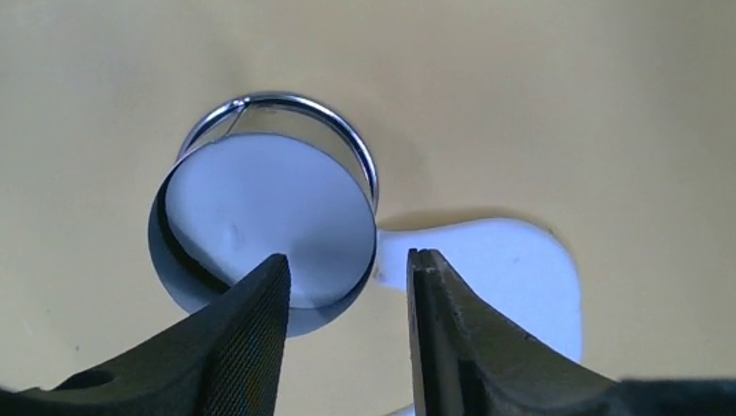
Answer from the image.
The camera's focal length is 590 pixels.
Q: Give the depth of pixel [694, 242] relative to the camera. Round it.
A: ~19 cm
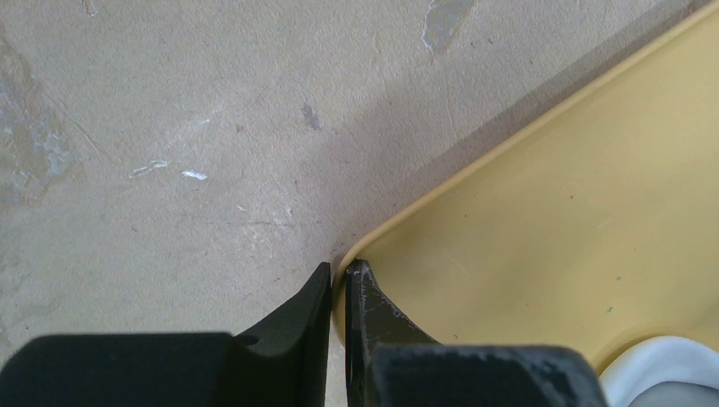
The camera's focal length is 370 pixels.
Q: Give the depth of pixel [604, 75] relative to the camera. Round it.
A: ~14 cm
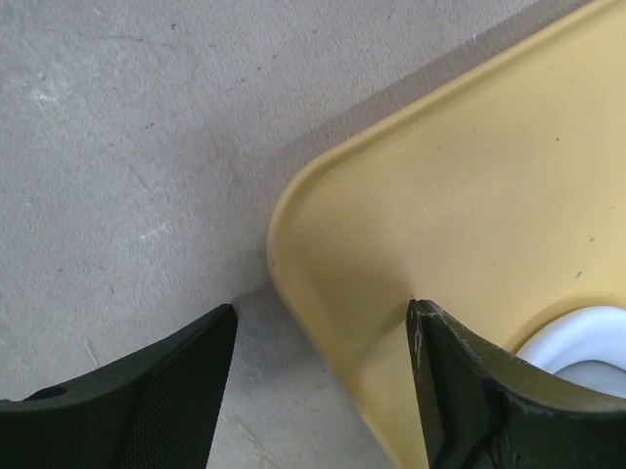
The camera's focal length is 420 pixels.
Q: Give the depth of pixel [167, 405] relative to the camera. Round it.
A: ~9 cm
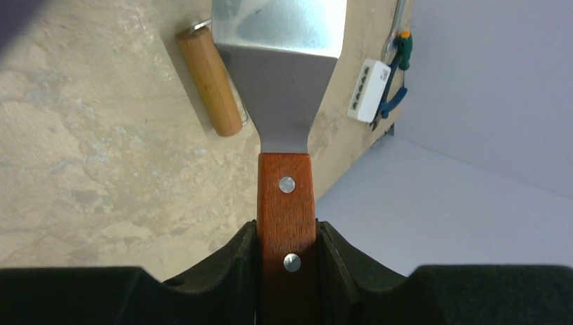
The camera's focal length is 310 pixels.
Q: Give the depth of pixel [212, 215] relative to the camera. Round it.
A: ~38 cm
